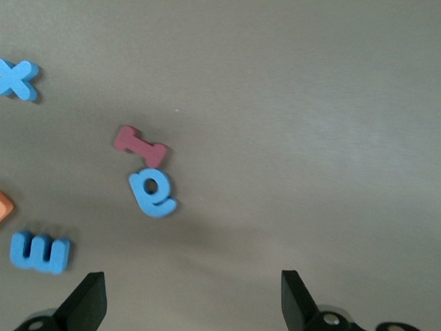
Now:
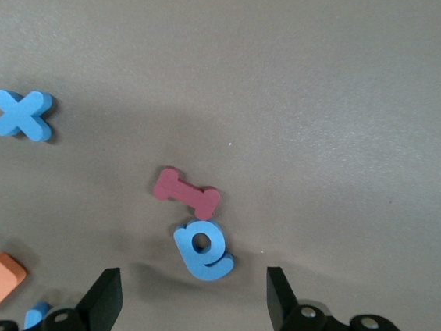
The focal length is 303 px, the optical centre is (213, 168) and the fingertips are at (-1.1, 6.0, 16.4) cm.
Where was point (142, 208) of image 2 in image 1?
[106, 157]
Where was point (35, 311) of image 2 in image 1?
[19, 234]
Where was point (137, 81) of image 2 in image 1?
[106, 57]
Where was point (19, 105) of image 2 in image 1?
[12, 71]
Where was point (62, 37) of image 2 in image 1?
[48, 19]
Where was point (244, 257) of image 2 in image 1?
[185, 201]
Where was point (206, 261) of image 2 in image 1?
[153, 200]
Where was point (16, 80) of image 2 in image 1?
[11, 51]
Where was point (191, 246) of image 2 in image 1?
[142, 188]
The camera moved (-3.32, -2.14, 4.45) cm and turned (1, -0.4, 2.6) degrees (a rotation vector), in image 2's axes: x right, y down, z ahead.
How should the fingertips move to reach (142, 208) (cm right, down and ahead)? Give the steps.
Match in image 1: (106, 157)
Lens distortion: small
Without the rotation = (106, 157) rotated by (-1, 0.4, -2.6) degrees = (108, 167)
Shift in y = 167 - 208 = -41 px
Pixels from centre = 167 - 168 = -1 px
Depth = (focal length * move down - pixels from centre * move ahead) / shift = (303 * (-2.14) - (-1) * 4.45) / (-41) = (-648.42 - (-4.45)) / (-41) = -643.97 / (-41) = 15.7 cm
Right of the camera = (x - centre x) * depth / focal length = (142 - 213) * 15.7 / 303 = -3.7 cm
Down from the camera = (y - centre y) * depth / focal length = (208 - 168) * 15.7 / 303 = 2.1 cm
Offset = (right, down, depth) - fingertips = (-3.7, 2.1, 15.7) - (-1.1, 6.0, 16.4) = (-2.6, -3.9, -0.7) cm
Would closing now pinch that exact spot? no
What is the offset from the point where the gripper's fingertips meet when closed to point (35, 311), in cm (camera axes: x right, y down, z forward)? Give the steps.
Match in image 1: (19, 234)
Lens distortion: small
Without the rotation = (19, 234) rotated by (-1, 0.4, -2.6) degrees = (24, 248)
Shift in y = 248 - 311 = -63 px
Pixels from centre = 248 - 168 = 80 px
Depth = (focal length * move down - pixels from centre * move ahead) / shift = (303 * (-2.14) - 80 * 4.45) / (-63) = (-648.42 - 356) / (-63) = -1004.42 / (-63) = 15.9 cm
Right of the camera: about -9.5 cm
Down from the camera: about 7.6 cm
Offset = (right, down, depth) - fingertips = (-9.5, 7.6, 15.9) - (-1.1, 6.0, 16.4) = (-8.4, 1.6, -0.5) cm
Would closing now pinch that exact spot? no
